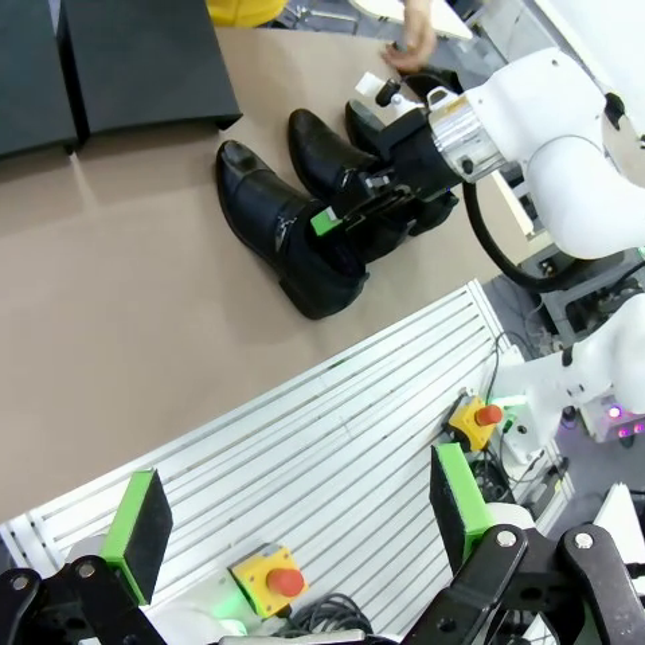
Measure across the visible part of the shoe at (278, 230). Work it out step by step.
True size ≈ 9.7 cm
Endpoints: (254, 251), (314, 201)
Apparent size = sqrt((314 - 254)^2 + (251 - 201)^2) = 78 px
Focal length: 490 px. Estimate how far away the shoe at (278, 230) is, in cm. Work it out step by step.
Depth = focal length * true size / apparent size = 490 * 9.7 / 78 = 60.9 cm
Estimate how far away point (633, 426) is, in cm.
247.7
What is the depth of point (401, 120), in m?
0.48
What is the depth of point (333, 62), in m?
0.86
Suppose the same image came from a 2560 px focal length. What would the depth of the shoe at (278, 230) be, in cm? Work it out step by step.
Depth = focal length * true size / apparent size = 2560 * 9.7 / 78 = 318.4 cm
